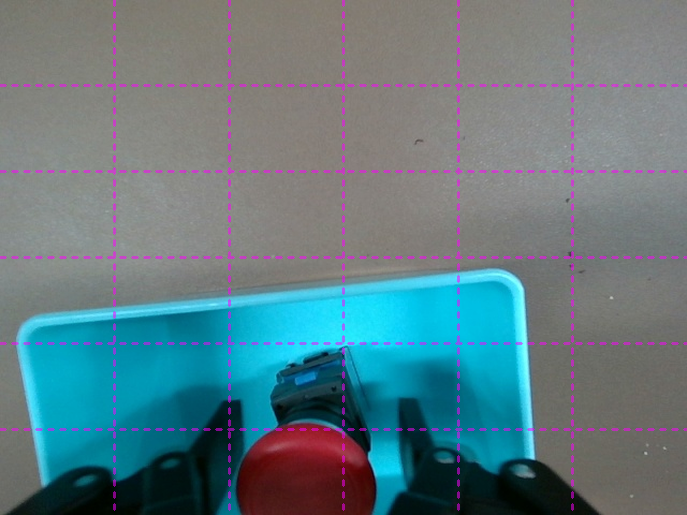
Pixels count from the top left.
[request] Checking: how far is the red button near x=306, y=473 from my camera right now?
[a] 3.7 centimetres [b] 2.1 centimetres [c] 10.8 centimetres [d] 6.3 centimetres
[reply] [c] 10.8 centimetres
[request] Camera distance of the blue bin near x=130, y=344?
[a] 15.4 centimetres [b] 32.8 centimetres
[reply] [a] 15.4 centimetres
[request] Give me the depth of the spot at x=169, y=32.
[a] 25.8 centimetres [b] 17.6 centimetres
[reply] [b] 17.6 centimetres
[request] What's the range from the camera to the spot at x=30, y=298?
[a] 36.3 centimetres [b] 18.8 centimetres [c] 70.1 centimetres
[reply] [b] 18.8 centimetres
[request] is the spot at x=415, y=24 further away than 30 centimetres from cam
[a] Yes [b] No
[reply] [b] No
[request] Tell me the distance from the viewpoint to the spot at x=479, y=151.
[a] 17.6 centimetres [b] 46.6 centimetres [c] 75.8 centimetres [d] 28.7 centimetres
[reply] [a] 17.6 centimetres
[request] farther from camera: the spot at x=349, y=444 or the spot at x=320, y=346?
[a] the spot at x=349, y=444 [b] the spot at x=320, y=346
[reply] [b] the spot at x=320, y=346
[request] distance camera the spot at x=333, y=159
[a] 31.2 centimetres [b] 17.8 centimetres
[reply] [b] 17.8 centimetres
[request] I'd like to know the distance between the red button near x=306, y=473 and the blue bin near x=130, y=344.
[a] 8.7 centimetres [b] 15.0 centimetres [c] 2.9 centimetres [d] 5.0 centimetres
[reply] [a] 8.7 centimetres
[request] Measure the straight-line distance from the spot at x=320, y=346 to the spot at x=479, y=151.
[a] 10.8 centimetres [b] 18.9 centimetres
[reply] [a] 10.8 centimetres
